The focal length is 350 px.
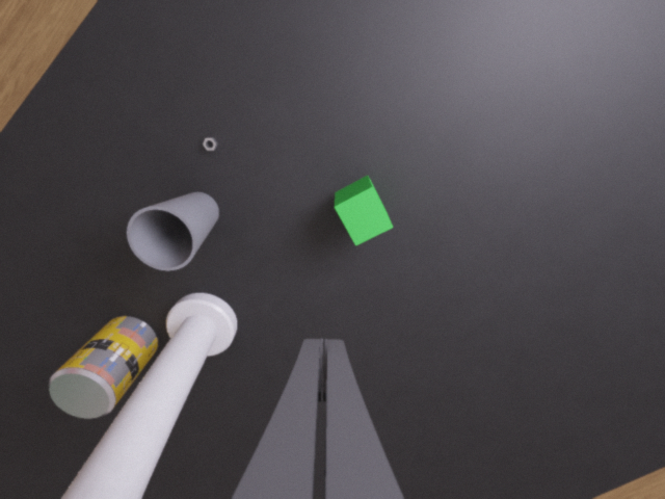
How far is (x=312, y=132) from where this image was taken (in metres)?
0.388

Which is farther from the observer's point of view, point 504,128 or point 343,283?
point 343,283

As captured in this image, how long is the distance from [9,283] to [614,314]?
2.650 ft

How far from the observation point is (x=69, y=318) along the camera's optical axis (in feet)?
1.598

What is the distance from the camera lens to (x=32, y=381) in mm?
531

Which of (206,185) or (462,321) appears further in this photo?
(462,321)

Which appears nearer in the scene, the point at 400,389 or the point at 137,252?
the point at 137,252

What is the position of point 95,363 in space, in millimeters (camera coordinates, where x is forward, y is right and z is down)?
(397, -268, 129)

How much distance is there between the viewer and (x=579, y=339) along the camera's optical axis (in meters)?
0.485

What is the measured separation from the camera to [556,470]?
584 mm

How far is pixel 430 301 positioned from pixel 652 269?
0.911ft

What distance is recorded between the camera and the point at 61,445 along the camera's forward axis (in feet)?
1.911

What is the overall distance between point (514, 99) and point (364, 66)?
164 mm

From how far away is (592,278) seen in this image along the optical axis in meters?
0.449

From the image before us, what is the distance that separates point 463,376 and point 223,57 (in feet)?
1.682

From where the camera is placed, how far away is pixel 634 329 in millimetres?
477

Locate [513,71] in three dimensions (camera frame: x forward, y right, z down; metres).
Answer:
(0.362, 0.187, -0.184)
